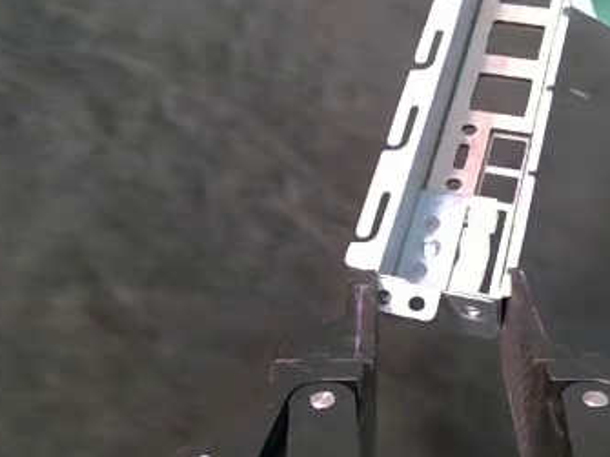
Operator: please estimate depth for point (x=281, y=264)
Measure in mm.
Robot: 176
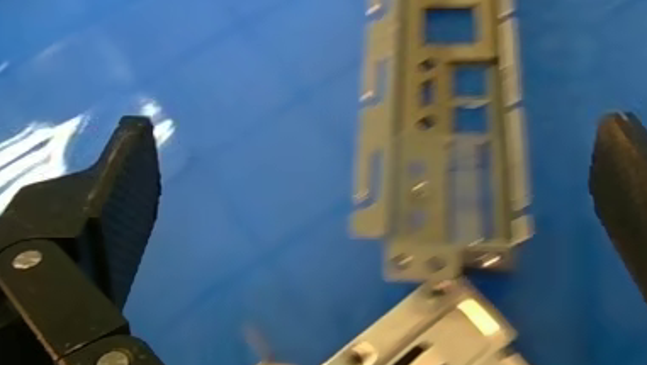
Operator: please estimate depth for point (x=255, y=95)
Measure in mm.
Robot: 243
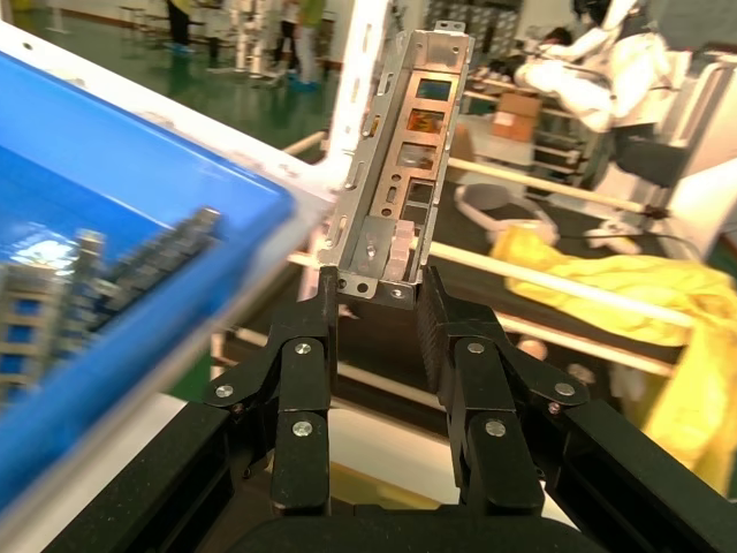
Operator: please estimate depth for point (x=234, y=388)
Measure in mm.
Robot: 107
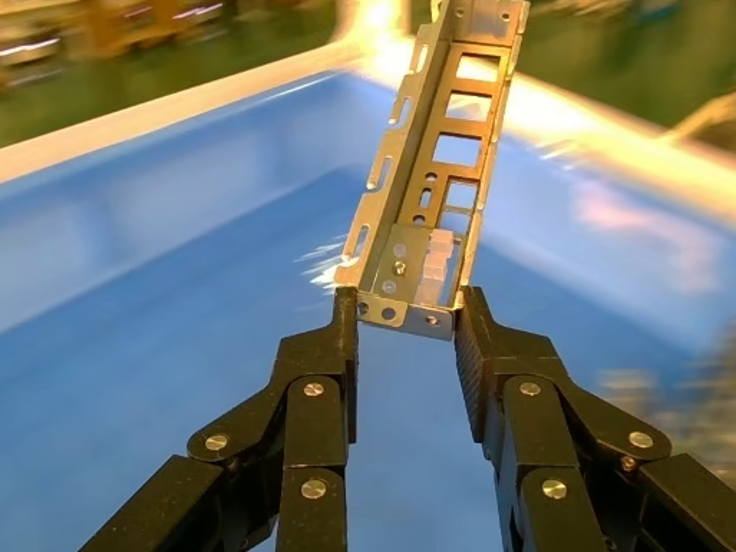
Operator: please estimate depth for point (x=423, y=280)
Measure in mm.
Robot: 172
